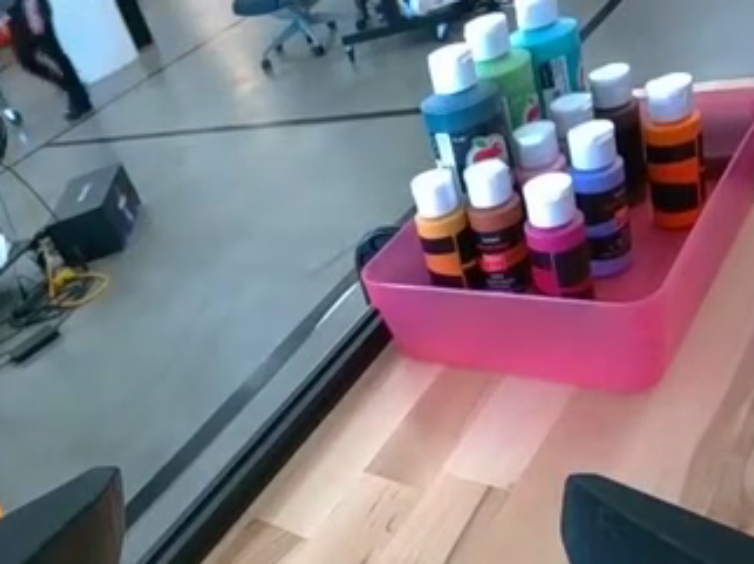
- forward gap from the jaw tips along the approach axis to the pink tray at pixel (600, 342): 0.287 m.
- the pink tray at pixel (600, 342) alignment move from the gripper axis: 0.161 m right, then 0.069 m down.
